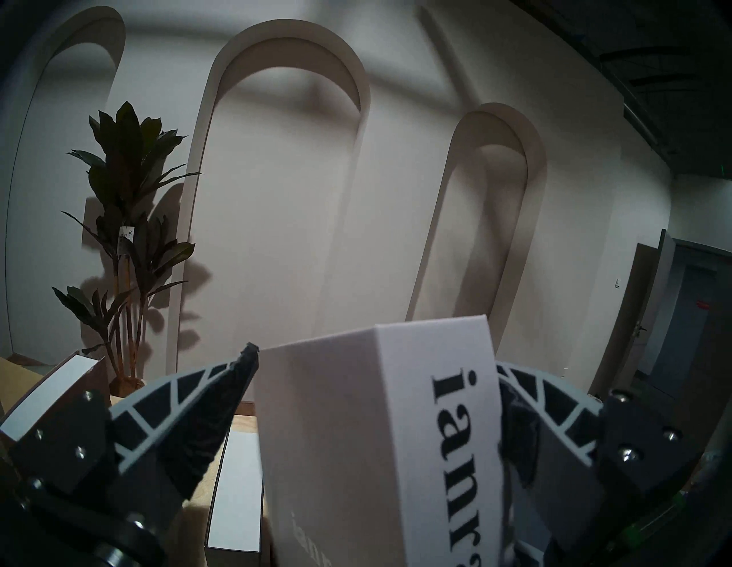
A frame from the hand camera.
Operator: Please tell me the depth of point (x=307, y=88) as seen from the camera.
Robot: About 142 centimeters.
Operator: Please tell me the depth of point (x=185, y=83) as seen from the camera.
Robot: About 111 centimeters.
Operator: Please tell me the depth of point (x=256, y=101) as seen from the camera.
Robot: About 137 centimeters.
